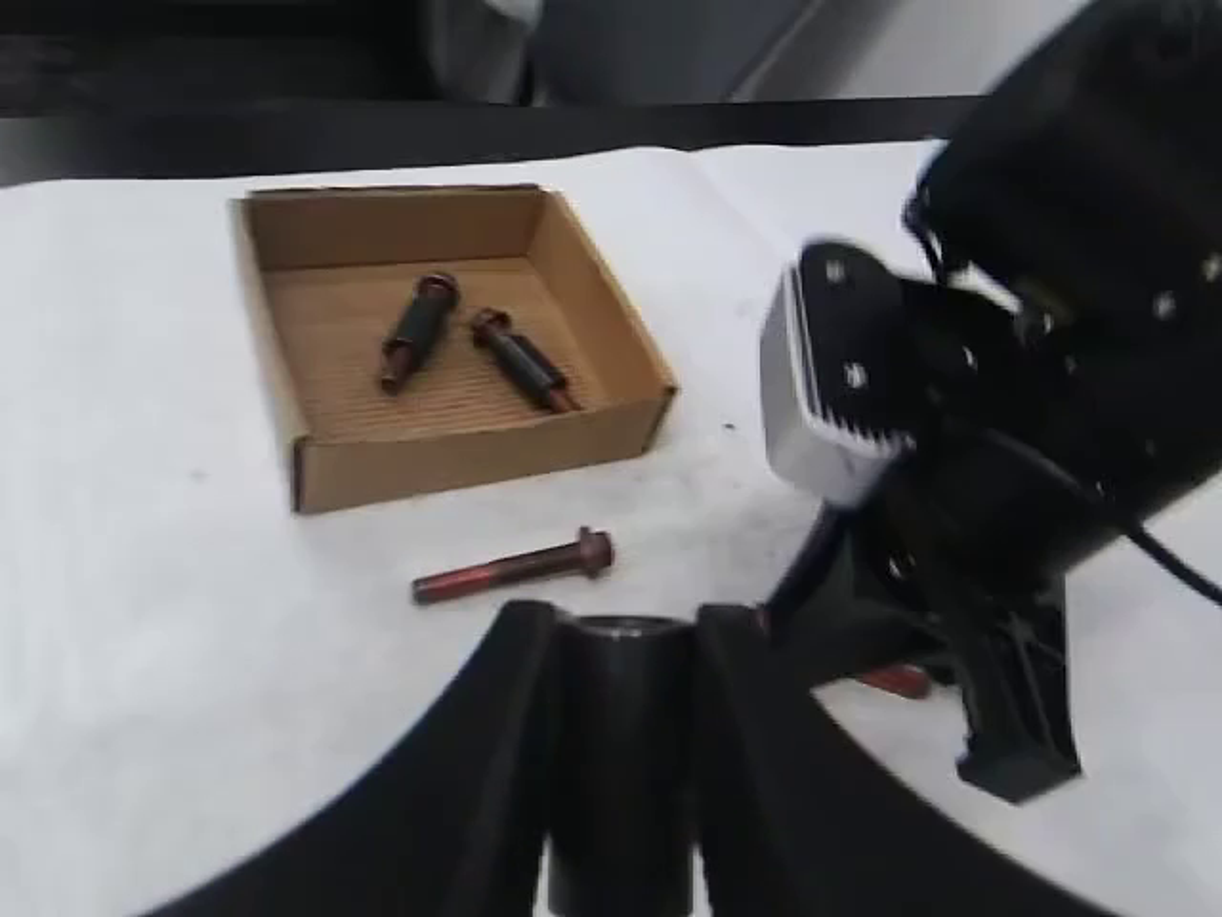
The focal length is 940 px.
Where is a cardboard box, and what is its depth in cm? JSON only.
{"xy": [478, 444], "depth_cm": 35.7}
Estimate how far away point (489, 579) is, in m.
0.34
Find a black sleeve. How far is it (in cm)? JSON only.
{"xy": [621, 734], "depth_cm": 10.6}
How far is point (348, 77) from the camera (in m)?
2.04
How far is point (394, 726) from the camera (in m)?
0.30
